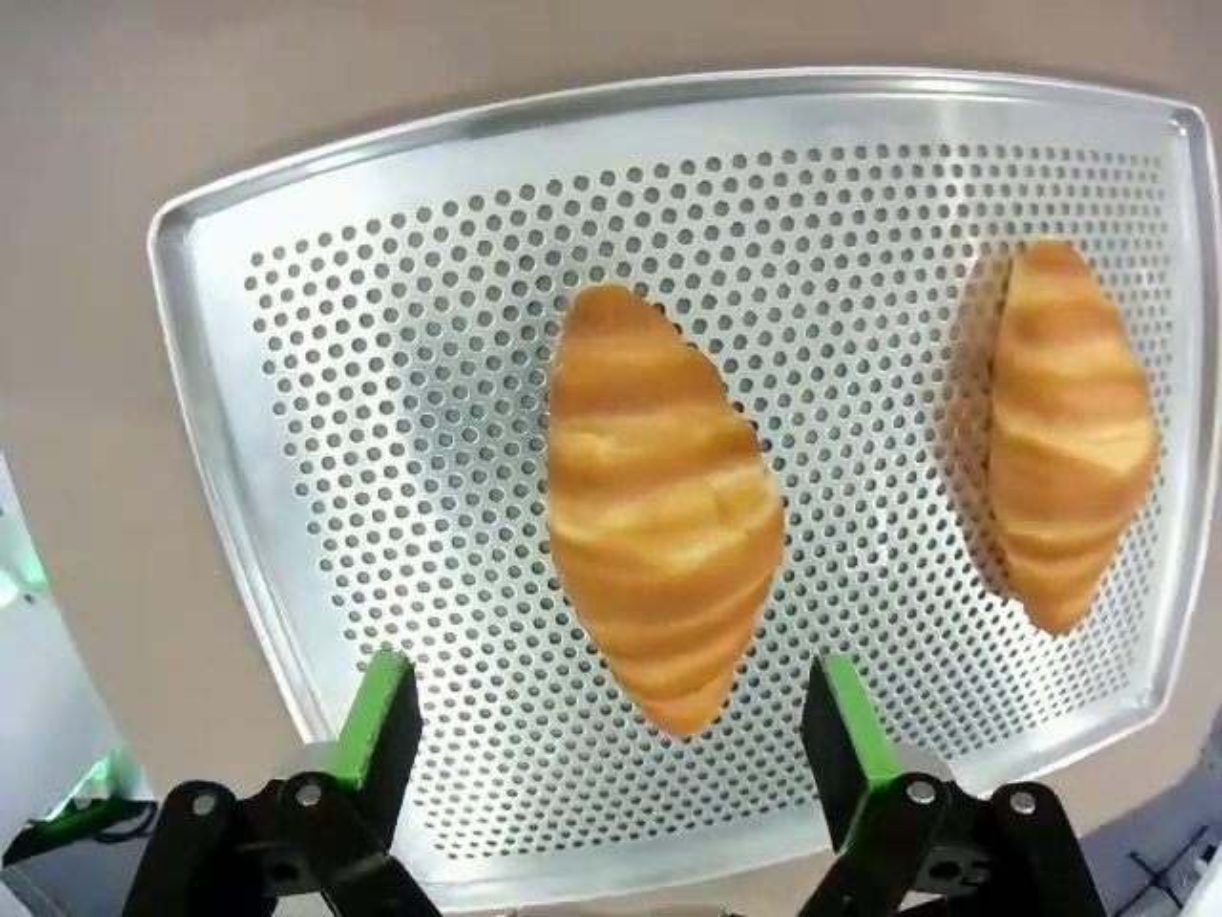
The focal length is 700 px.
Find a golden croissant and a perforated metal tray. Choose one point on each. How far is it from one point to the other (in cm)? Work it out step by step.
Golden croissant: pixel (663, 497), depth ≈ 18.1 cm
Perforated metal tray: pixel (363, 291), depth ≈ 20.1 cm
Offset in the image plane ≈ 11.0 cm
Depth offset = 20.1 - 18.1 = 2.0 cm
Total distance = √(offset in the image plane² + depth offset²) = √(11.0² + 2.0²) = 11.2 cm
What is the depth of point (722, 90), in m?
0.188
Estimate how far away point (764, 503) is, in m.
0.193
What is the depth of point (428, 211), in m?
0.195
